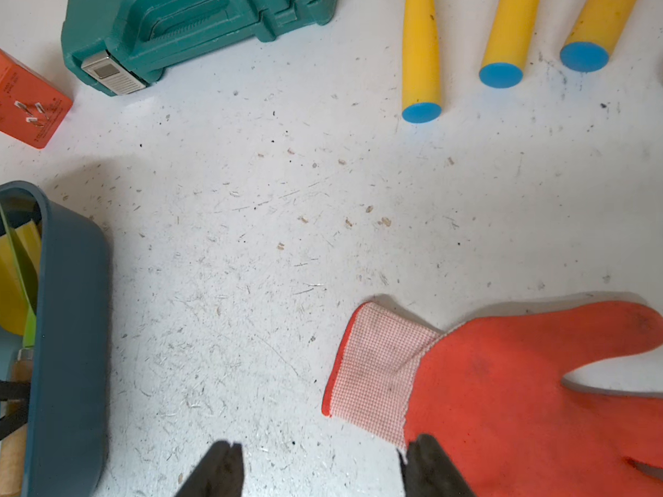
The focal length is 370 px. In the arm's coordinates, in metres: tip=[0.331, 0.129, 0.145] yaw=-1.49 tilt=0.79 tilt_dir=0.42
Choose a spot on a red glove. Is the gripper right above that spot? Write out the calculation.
Red glove: pixel (547, 431)
Spot straight below the gripper: (387, 408)
Error right in the picture ≈ 0.078 m
Error up in the picture ≈ -0.005 m
Picture right, in the arm's axes = (cos(yaw), sin(yaw)) = (cos(-1.49), sin(-1.49)) = (0.081, -0.997)
Picture up, in the arm's axes = (-sin(yaw), cos(yaw)) = (0.997, 0.081)
Move = error right · picture right + error up · picture up = 0.078 · (0.081, -0.997) + (-0.005) · (0.997, 0.081) = (0.001, -0.078) m
Goal = tip + move = (0.331, 0.129) + (0.001, -0.078) = (0.332, 0.051) m
Distance to move = √(0.001² + (-0.078)²) = 0.078 m
Lined up (within 0.02 m)? 0.078 ≥ 0.02, so no
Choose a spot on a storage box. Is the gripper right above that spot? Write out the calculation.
Storage box: pixel (72, 358)
Spot straight below the gripper: (387, 408)
Error right in the picture ≈ -0.220 m
Error up in the picture ≈ 0.025 m
Picture right, in the arm's axes = (cos(yaw), sin(yaw)) = (cos(-1.49), sin(-1.49)) = (0.081, -0.997)
Picture up, in the arm's axes = (-sin(yaw), cos(yaw)) = (0.997, 0.081)
Move = error right · picture right + error up · picture up = -0.220 · (0.081, -0.997) + 0.025 · (0.997, 0.081) = (0.007, 0.221) m
Goal = tip + move = (0.331, 0.129) + (0.007, 0.221) = (0.338, 0.350) m
Distance to move = √(0.007² + 0.221²) = 0.221 m
Lined up (within 0.02 m)? 0.221 ≥ 0.02, so no
